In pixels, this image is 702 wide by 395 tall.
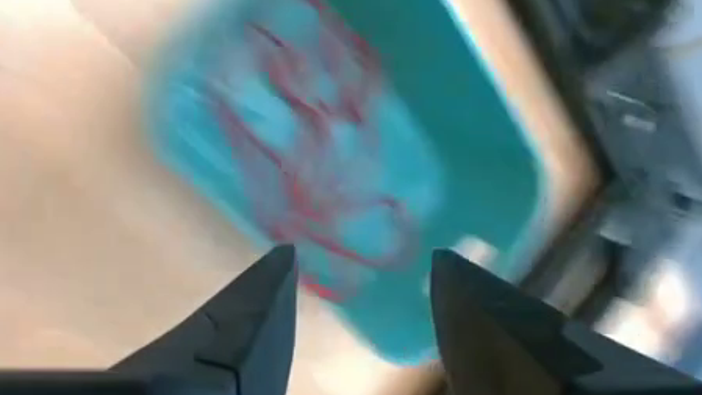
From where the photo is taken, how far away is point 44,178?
0.571ft

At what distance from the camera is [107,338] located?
0.646 feet

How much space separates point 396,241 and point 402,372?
3.15 inches

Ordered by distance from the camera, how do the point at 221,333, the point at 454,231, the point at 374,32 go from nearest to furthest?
1. the point at 221,333
2. the point at 374,32
3. the point at 454,231

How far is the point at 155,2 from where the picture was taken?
17.9 cm

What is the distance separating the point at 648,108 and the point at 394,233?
18.3 centimetres

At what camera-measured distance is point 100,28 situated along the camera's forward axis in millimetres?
173

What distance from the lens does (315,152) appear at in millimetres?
222

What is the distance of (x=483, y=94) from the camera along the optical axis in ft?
0.653

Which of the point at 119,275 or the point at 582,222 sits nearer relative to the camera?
the point at 119,275

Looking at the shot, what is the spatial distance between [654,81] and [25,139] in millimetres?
330

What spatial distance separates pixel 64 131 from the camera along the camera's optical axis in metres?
0.174

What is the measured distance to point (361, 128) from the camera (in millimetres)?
231

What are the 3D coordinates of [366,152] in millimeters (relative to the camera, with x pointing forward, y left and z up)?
(235, -7, 21)

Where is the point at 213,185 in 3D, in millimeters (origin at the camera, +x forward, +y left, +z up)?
(200, 55, 5)

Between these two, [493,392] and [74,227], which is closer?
[493,392]

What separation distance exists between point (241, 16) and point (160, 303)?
120 mm

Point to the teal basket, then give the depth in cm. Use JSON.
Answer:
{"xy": [351, 178], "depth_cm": 23.3}
